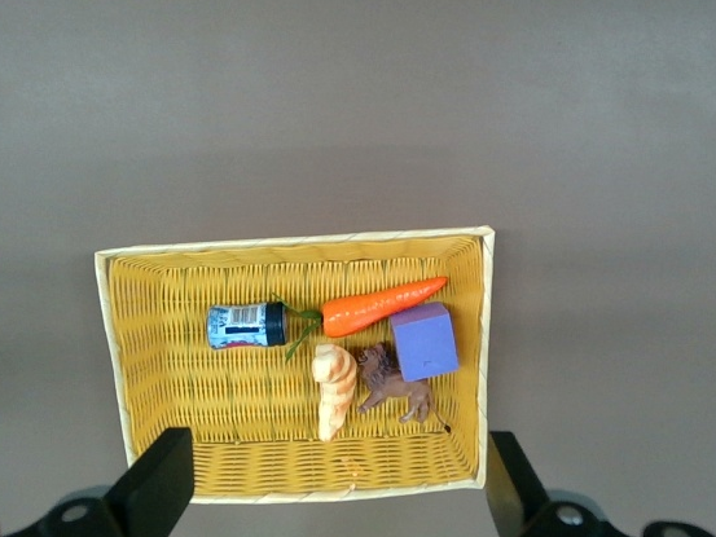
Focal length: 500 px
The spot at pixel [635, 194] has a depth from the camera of 21.3 in.
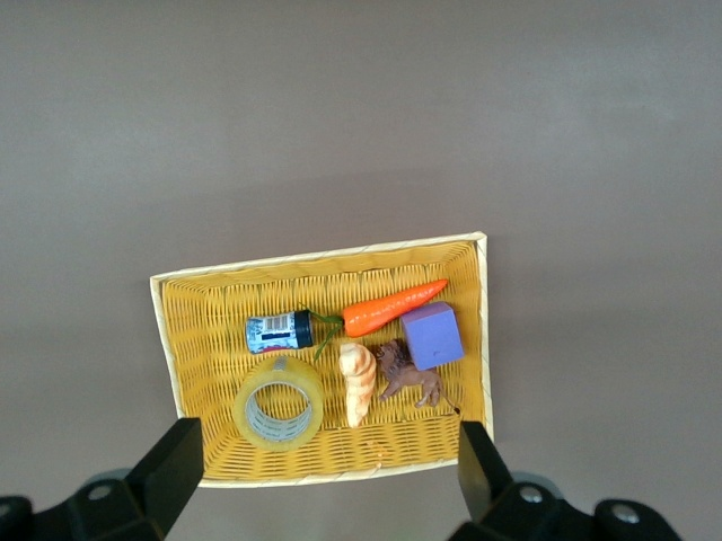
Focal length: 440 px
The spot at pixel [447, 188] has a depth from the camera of 21.8 in.
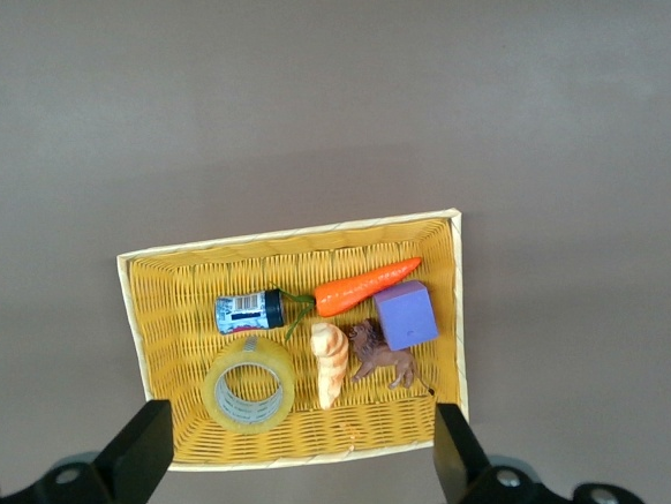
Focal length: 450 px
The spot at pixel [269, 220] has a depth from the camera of 22.0 in.
